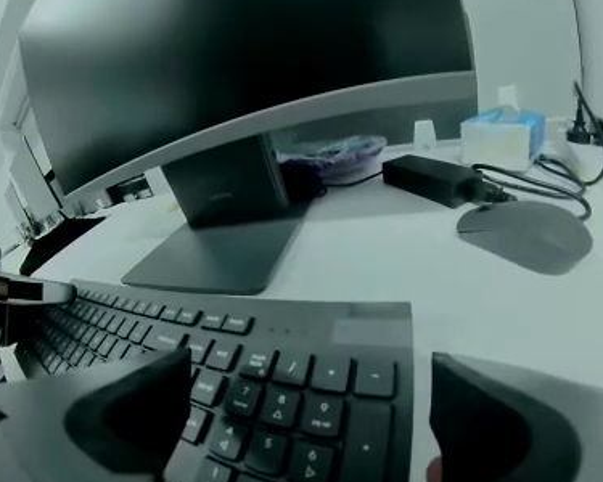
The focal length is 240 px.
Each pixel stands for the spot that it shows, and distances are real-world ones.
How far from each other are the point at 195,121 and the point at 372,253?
18.9 centimetres

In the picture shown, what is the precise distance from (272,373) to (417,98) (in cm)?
18.0

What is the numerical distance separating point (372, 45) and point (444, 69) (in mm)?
47

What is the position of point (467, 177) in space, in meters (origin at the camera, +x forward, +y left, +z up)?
(0.223, -0.175, 0.066)

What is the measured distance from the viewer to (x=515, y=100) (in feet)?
0.748

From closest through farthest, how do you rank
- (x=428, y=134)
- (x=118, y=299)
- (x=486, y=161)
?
(x=118, y=299)
(x=486, y=161)
(x=428, y=134)

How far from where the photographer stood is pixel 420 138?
405 millimetres

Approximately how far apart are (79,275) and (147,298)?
30.8 cm

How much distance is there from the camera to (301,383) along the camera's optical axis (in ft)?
0.341

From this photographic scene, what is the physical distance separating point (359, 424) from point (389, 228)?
18.3 cm

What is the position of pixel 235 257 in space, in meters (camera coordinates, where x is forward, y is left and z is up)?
(0.240, 0.066, -0.017)

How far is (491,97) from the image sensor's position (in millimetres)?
375

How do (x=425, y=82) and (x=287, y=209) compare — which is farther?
(x=287, y=209)

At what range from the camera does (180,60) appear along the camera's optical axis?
15.7 cm

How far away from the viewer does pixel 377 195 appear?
0.306 m

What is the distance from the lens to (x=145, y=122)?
7.72 inches

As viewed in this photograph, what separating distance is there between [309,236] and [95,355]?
0.731 ft

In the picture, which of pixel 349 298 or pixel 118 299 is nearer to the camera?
pixel 349 298

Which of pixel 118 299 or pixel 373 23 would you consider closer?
pixel 373 23

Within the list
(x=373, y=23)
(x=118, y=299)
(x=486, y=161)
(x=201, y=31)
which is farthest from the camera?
(x=486, y=161)

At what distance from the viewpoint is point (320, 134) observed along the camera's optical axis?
0.494m

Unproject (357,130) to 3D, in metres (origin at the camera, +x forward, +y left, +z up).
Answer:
(0.466, -0.115, 0.226)

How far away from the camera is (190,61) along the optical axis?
15.6 centimetres
